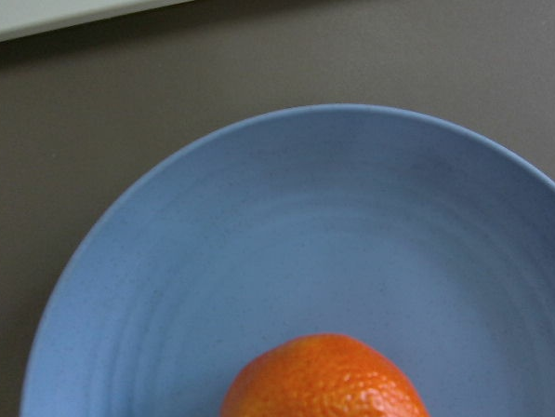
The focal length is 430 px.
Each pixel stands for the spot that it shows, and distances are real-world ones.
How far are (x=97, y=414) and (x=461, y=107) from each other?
0.645ft

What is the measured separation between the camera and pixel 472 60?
0.639ft

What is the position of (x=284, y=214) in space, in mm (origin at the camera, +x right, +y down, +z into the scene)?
(3, 3, 180)

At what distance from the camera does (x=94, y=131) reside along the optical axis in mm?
197

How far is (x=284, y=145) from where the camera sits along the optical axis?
16.7 centimetres

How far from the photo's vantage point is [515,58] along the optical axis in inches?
7.64

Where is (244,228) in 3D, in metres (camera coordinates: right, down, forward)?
(-0.014, 0.008, 0.179)

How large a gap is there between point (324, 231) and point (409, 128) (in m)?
0.053

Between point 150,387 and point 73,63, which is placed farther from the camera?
point 73,63

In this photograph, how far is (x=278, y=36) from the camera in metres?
0.200

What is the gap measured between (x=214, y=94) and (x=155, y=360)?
0.117 metres

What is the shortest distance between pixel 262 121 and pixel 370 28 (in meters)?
0.081

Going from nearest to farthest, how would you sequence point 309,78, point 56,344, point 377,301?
point 56,344, point 377,301, point 309,78

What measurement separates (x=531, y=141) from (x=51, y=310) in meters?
0.206

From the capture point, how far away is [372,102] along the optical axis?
193 millimetres

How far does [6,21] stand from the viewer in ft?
0.663

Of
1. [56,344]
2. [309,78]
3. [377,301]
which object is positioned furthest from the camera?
[309,78]

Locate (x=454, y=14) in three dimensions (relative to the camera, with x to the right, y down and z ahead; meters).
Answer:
(0.082, -0.090, 0.199)

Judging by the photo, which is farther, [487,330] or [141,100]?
[141,100]

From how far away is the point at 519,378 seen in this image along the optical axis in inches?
6.64

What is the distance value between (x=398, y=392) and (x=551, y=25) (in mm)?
181

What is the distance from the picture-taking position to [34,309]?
186 mm

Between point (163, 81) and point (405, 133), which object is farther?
point (163, 81)
